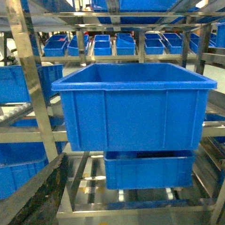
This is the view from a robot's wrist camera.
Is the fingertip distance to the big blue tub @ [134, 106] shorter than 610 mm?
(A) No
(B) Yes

(B)

